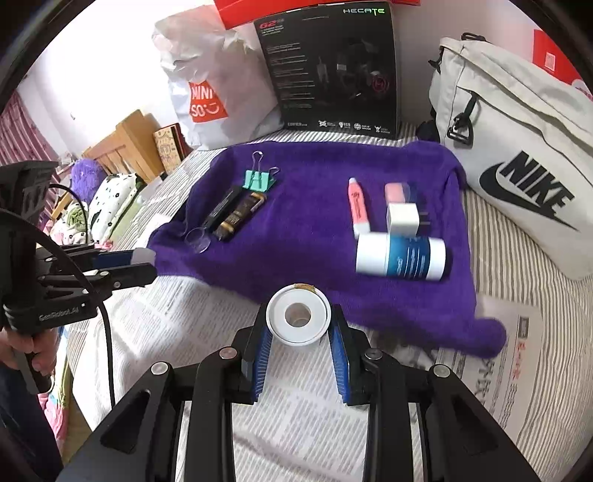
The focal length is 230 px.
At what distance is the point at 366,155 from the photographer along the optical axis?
26.5cm

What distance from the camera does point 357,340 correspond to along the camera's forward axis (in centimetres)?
9.0

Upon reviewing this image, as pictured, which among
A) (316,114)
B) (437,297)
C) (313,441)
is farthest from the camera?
(316,114)

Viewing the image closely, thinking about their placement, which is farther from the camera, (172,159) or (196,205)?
(172,159)

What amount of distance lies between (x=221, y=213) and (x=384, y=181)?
0.689 ft

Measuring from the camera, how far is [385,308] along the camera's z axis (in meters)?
0.15

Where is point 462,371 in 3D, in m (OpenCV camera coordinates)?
(0.132, 0.098, 0.133)

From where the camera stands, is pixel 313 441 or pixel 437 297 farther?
pixel 437 297

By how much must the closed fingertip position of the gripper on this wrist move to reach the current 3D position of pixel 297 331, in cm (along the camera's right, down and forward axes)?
(-0.3, -0.1, -3.1)

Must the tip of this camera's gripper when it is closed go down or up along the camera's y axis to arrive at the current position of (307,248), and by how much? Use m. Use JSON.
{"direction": "up", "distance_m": 0.041}

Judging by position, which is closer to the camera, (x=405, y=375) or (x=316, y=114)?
(x=405, y=375)

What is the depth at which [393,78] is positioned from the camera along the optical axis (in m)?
0.23

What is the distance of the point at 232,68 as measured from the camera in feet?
0.86

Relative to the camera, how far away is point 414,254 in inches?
6.49

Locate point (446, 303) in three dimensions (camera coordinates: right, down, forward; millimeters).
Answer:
(112, 39, 147)

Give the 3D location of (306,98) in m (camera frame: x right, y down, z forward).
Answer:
(0.009, -0.260, 0.322)

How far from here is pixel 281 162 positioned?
31.5 centimetres

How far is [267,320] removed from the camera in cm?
10.0

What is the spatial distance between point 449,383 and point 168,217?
39.2cm

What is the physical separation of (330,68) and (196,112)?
0.794 ft

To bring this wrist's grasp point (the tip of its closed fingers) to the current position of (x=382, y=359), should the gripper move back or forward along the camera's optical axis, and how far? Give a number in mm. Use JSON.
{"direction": "back", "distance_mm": 55}

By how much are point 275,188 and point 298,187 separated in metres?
0.03

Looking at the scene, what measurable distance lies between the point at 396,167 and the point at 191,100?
14.65 inches

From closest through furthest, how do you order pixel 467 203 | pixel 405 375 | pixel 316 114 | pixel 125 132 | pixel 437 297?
pixel 405 375 → pixel 437 297 → pixel 467 203 → pixel 316 114 → pixel 125 132

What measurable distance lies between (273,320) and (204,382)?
0.152ft

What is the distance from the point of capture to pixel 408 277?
176 mm

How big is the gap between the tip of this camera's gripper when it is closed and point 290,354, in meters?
0.07
